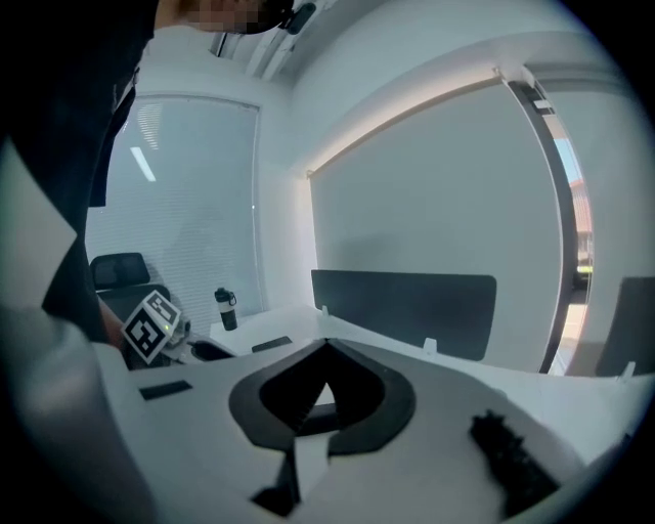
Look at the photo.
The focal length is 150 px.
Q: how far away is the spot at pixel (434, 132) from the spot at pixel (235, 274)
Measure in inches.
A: That's roughly 49.7 in.
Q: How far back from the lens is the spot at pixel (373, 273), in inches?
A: Approximately 21.8 in.
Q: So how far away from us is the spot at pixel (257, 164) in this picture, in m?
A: Around 0.929 m.
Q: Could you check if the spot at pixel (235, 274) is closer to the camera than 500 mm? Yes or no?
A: no
